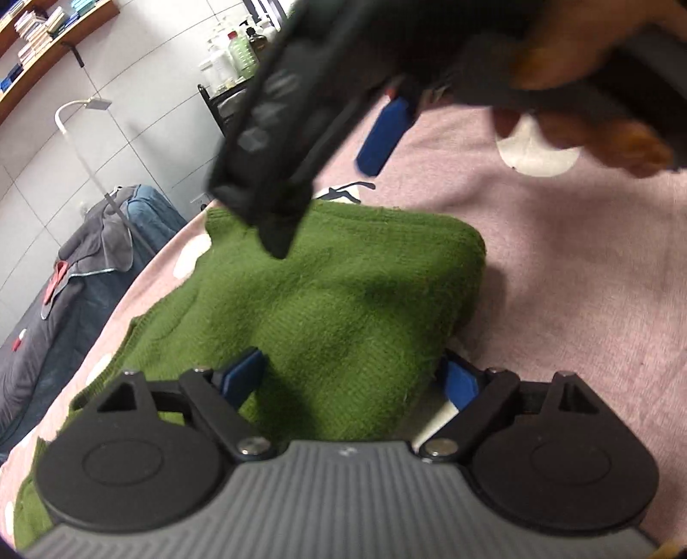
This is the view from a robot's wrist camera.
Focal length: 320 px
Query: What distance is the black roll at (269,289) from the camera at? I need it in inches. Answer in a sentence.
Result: This image doesn't seem to have a black roll in it.
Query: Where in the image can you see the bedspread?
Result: (579,280)
